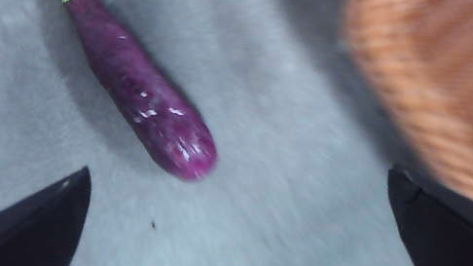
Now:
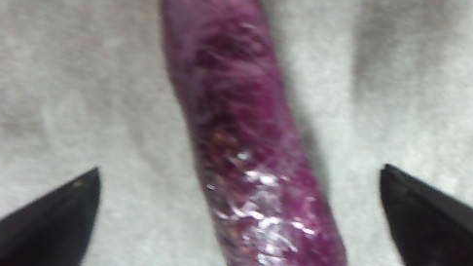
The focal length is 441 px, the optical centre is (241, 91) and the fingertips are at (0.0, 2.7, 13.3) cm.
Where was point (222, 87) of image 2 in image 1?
[117, 63]
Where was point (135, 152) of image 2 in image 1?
[93, 129]
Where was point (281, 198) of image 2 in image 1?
[162, 101]
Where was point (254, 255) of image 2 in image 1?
[160, 133]
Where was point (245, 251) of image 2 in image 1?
[155, 133]
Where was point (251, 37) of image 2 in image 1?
[124, 41]
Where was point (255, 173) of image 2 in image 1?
[144, 92]
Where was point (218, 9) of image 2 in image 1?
[106, 34]
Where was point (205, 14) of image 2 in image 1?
[102, 38]
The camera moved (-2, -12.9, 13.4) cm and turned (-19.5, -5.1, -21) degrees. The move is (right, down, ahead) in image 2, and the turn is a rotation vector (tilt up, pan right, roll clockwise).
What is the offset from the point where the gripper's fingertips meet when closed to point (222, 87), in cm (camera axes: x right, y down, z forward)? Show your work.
Same point in image 1: (117, 63)
Lens distortion: small
Without the rotation = (117, 63) rotated by (19.5, 5.1, 21) degrees = (196, -132)
Parallax in y = -132 − 87 = -219 px
Pixels from centre = -132 − 91 = -223 px
Depth = (focal length × move down − pixels from centre × move ahead) ÷ parallax = (441 × (-12.9) − (-223) × 13.4) ÷ (-219) = (-5688.9 − (-2988.2)) ÷ (-219) = -2700.7 ÷ (-219) = 12.3 cm
Right of the camera = (x − centre x) × depth ÷ focal length = (222 − 241) × 12.3 ÷ 441 = -0.5 cm
Down from the camera = (y − centre y) × depth ÷ focal length = (87 − 91) × 12.3 ÷ 441 = -0.1 cm
From the fingertips = (right, down, depth) − fingertips = (-0.5, -0.1, 12.3) − (0.0, 2.7, 13.3) = (-0.5, -2.8, -1.0) cm
If I closed now, would that point be between the fingertips? no
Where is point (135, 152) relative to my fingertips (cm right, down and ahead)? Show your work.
Same point in image 1: (93, 129)
Lens distortion: small
Without the rotation = (93, 129) rotated by (19.5, 5.1, 21) degrees = (153, -70)
Parallax in y = -70 − 152 = -222 px
Pixels from centre = -70 − 91 = -161 px
Depth = (focal length × move down − pixels from centre × move ahead) ÷ parallax = (441 × (-12.9) − (-161) × 13.4) ÷ (-222) = (-5688.9 − (-2157.4)) ÷ (-222) = -3531.5 ÷ (-222) = 15.9 cm
Right of the camera = (x − centre x) × depth ÷ focal length = (135 − 241) × 15.9 ÷ 441 = -3.8 cm
Down from the camera = (y − centre y) × depth ÷ focal length = (152 − 91) × 15.9 ÷ 441 = 2.2 cm
From the fingertips = (right, down, depth) − fingertips = (-3.8, 2.2, 15.9) − (0.0, 2.7, 13.3) = (-3.8, -0.5, 2.6) cm
If I closed now, would that point be between the fingertips? no
